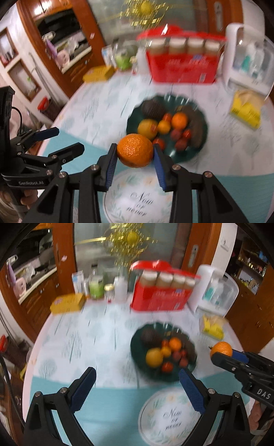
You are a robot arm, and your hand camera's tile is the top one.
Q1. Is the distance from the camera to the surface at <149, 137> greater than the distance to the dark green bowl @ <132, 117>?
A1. Nope

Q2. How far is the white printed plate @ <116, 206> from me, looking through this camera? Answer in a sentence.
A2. It's about 203 mm away.

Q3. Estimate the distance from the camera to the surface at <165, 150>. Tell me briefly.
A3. Roughly 274 mm.

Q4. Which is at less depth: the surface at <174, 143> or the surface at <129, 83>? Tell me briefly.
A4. Closer: the surface at <174, 143>

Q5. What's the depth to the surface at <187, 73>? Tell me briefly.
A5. Roughly 373 mm from the viewpoint.

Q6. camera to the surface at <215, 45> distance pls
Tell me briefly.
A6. Approximately 257 mm.

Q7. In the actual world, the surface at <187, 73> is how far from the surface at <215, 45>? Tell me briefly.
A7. approx 163 mm

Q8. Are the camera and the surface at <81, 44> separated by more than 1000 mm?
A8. Yep

